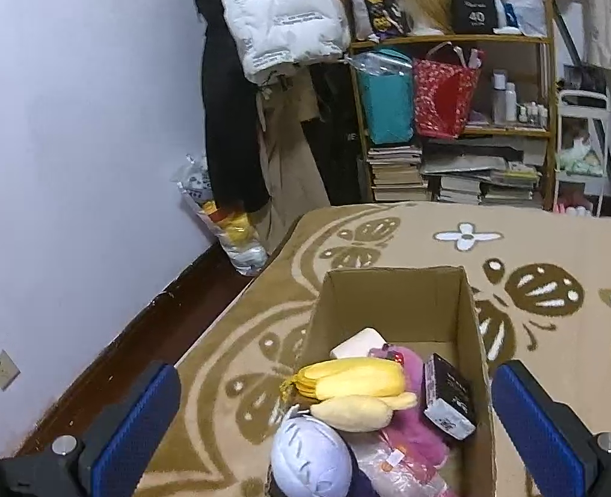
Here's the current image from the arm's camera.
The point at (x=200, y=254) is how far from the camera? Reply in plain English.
The picture puts the point at (x=200, y=254) at a depth of 57.6 inches.
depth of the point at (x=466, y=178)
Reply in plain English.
The point at (x=466, y=178) has a depth from the camera of 48.6 inches.
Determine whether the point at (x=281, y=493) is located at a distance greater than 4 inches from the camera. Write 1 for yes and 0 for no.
1
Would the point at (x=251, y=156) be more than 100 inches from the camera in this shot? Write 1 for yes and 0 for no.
0
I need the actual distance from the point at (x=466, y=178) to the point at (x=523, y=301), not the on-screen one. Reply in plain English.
The distance from the point at (x=466, y=178) to the point at (x=523, y=301) is 36.1 inches.
